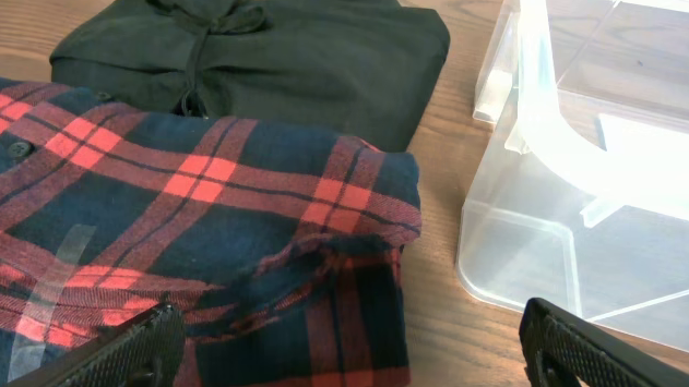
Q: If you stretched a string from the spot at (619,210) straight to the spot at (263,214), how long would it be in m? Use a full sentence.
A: The direct distance between the spot at (619,210) and the spot at (263,214) works out to 0.15 meters.
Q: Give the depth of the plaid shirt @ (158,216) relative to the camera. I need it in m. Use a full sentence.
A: As far as I can tell, the plaid shirt @ (158,216) is 0.18 meters from the camera.
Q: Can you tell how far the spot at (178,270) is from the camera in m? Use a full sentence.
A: As far as I can tell, the spot at (178,270) is 0.16 meters from the camera.
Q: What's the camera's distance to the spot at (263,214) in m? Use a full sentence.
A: The spot at (263,214) is at a depth of 0.18 meters.
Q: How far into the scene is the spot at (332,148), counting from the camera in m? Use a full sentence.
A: The spot at (332,148) appears at a camera distance of 0.20 meters.
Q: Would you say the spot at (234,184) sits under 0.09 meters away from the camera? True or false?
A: false
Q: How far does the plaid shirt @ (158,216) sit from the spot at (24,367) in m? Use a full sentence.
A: The straight-line distance between the spot at (24,367) and the plaid shirt @ (158,216) is 0.08 meters.
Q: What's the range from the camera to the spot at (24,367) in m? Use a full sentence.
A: The camera sees the spot at (24,367) at a depth of 0.15 meters.
